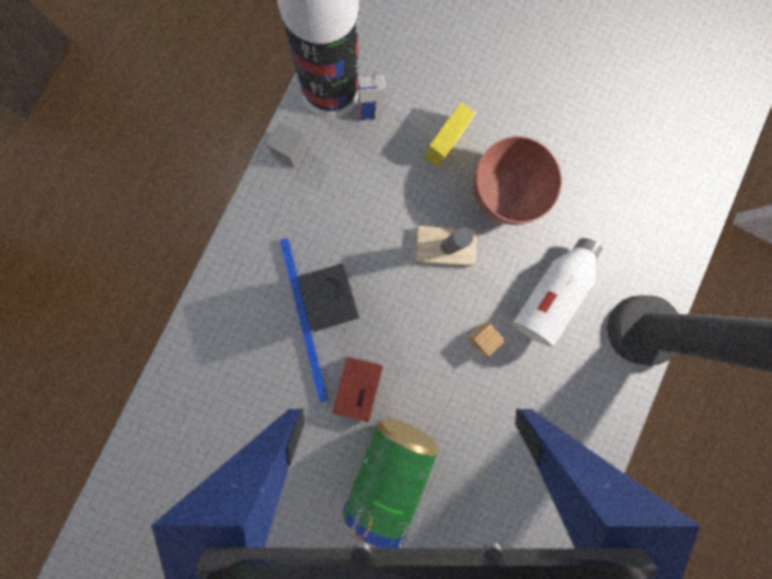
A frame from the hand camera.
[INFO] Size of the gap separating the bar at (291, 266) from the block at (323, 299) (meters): 0.009
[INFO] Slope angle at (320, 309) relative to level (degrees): 0
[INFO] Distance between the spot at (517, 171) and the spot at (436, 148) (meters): 0.116
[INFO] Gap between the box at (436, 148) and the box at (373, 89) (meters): 0.071
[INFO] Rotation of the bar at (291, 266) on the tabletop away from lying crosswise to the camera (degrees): 76
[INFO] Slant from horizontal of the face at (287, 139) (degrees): 0
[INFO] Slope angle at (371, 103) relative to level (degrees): 90
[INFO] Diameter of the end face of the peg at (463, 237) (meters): 0.022
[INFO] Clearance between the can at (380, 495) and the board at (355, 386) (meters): 0.011
